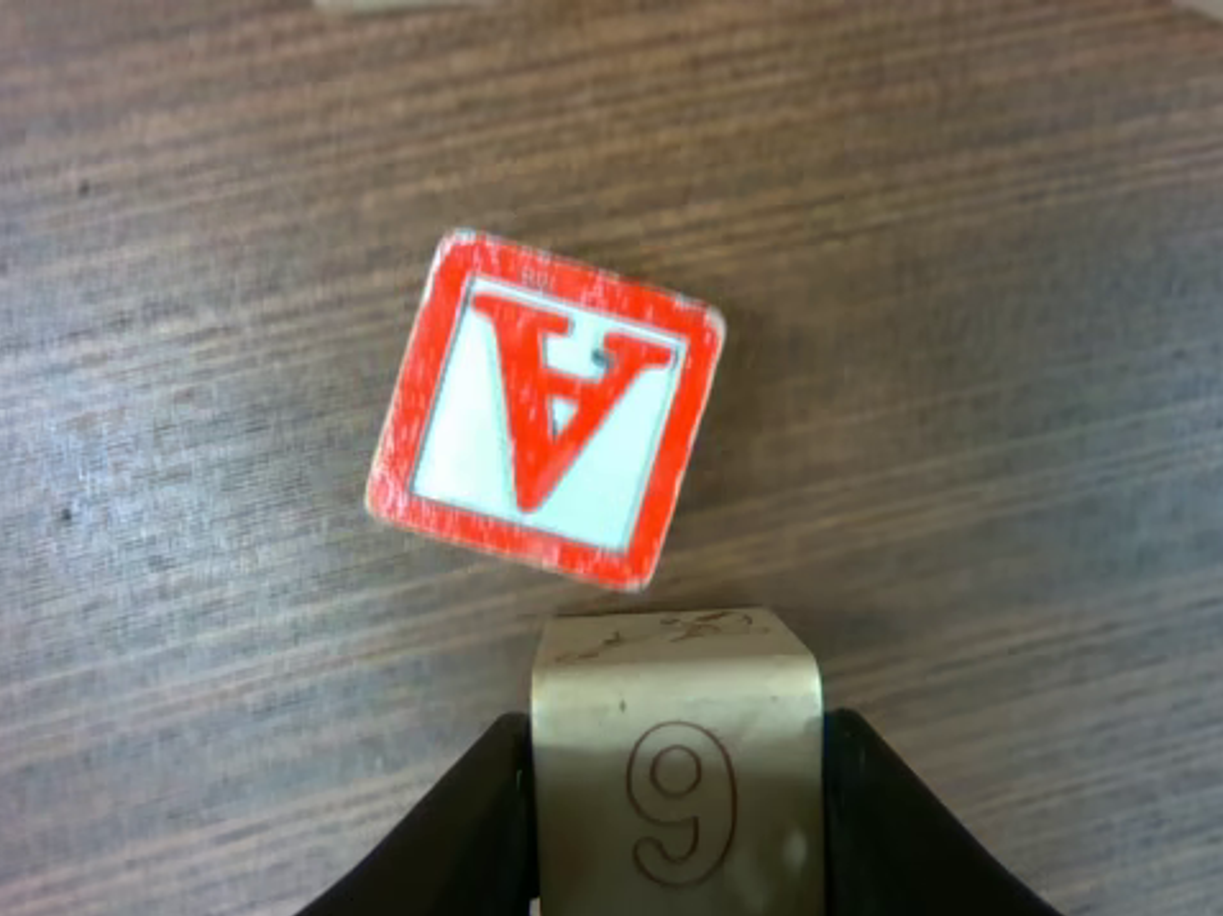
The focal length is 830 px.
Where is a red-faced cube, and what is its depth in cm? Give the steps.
Location: (559, 367)
Edges: (504, 555), (588, 267)
Apparent size = √((588 − 504)² + (555 − 267)²) = 300 px
Physical size ≈ 3.0 cm
Depth = focal length × physical size / apparent size = 830 × 3.0 / 300 = 8.3 cm
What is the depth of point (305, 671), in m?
0.112
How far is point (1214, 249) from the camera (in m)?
0.120
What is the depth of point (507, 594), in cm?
11.4
